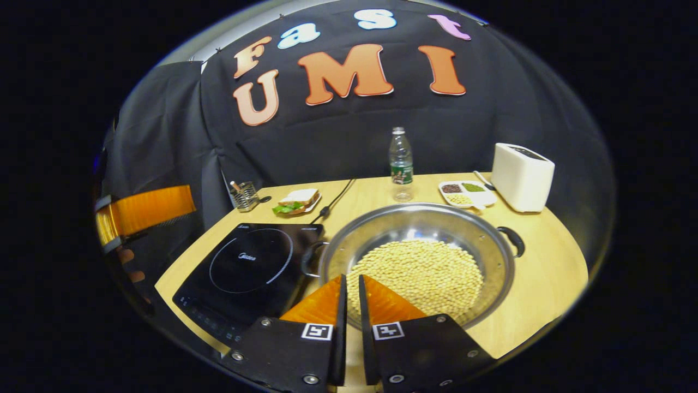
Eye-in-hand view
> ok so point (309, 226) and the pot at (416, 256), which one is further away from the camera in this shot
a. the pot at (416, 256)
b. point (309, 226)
b
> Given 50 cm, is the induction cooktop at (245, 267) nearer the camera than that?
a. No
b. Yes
b
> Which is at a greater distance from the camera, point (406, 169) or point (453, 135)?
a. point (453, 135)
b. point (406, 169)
a
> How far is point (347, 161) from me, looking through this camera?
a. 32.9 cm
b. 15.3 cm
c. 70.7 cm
c
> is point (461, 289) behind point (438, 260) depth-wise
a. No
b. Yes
a
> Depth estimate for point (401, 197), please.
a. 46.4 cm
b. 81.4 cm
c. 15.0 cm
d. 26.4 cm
a
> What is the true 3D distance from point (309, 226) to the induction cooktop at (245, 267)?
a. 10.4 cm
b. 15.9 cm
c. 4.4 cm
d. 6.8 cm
b
